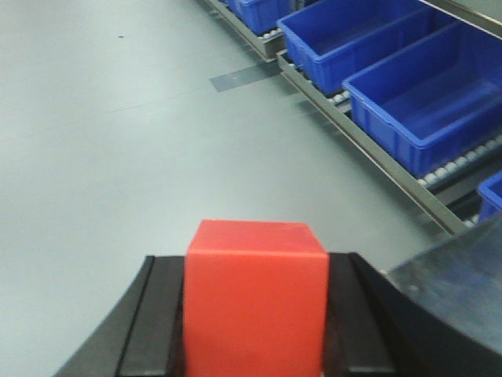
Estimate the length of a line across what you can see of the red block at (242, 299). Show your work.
True span: about 3.5 cm
Edges: (184, 298), (326, 302)
Span in the image = sqrt((326 - 184)^2 + (302 - 298)^2) = 142 px
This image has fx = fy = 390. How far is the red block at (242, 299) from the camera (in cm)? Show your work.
Depth = focal length * true span / span in the image = 390 * 3.5 / 142 = 9.6 cm
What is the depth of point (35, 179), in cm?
153.6
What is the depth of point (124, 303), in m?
0.097
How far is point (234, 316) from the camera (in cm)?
9.7
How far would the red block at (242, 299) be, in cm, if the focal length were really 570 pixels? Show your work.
Depth = focal length * true span / span in the image = 570 * 3.5 / 142 = 14.0 cm
